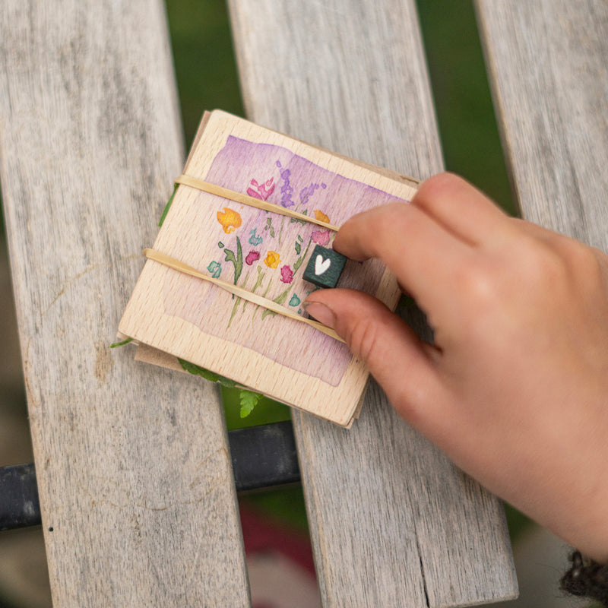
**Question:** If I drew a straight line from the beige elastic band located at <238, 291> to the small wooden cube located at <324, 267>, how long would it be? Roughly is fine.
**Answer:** Measured point to point, the beige elastic band located at <238, 291> and the small wooden cube located at <324, 267> are 1 inch apart.

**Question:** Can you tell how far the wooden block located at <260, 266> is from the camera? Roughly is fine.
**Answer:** The scene depth at the wooden block located at <260, 266> is 10 inches.

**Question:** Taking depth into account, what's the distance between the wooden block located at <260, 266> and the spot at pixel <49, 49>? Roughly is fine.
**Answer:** Measured in 3D, the distance from the wooden block located at <260, 266> to the spot at pixel <49, 49> is 4 inches.

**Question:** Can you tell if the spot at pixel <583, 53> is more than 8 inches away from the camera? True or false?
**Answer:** true

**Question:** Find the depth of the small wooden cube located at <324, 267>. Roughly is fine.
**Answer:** The distance from the camera to the small wooden cube located at <324, 267> is 10 inches.

